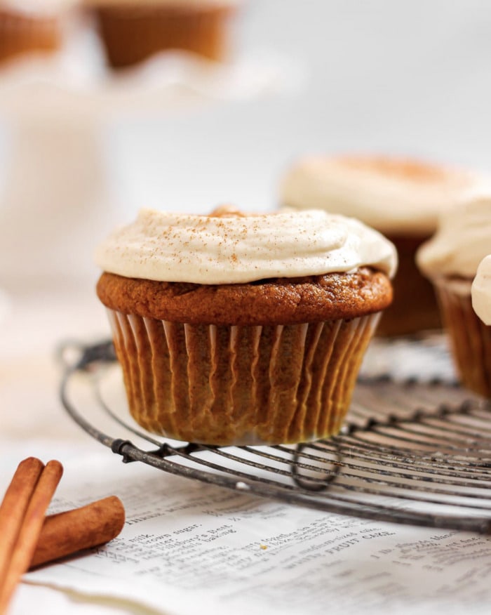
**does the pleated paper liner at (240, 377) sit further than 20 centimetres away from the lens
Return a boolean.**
True

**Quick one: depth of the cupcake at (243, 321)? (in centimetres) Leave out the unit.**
32.4

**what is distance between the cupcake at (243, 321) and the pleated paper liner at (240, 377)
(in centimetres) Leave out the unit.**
1.8

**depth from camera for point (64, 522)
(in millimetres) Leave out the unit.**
300

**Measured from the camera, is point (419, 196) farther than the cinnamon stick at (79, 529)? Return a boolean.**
True

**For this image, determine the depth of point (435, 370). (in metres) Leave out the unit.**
0.444

